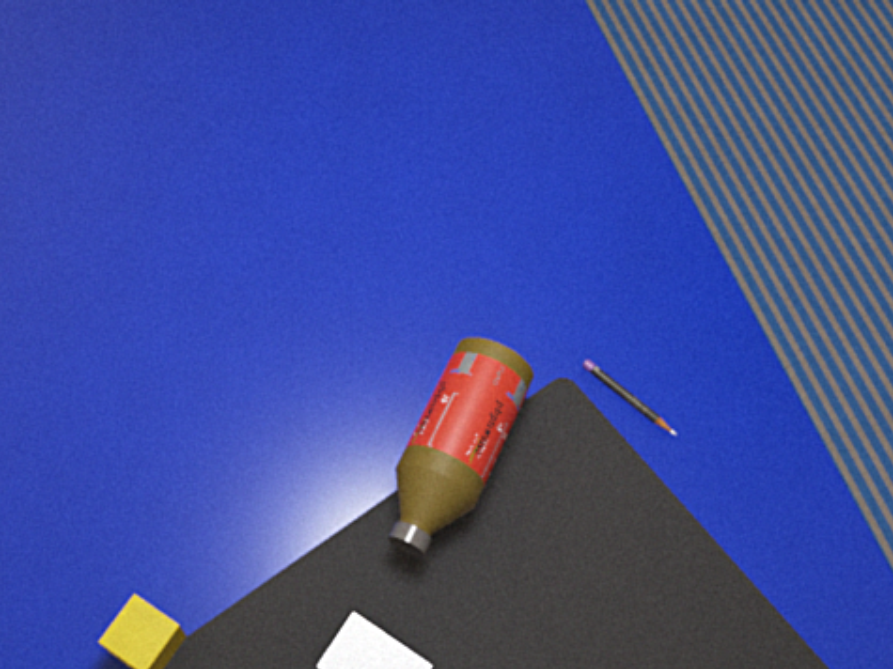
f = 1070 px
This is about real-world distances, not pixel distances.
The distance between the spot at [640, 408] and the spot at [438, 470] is 0.20 m.
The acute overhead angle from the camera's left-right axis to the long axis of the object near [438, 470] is 66 degrees.
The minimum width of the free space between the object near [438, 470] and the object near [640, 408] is 0.06 m.
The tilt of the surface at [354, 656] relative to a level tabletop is 0 degrees.
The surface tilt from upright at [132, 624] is 90 degrees.
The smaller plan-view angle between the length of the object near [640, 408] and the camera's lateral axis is 41 degrees.
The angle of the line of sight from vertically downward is 27 degrees.
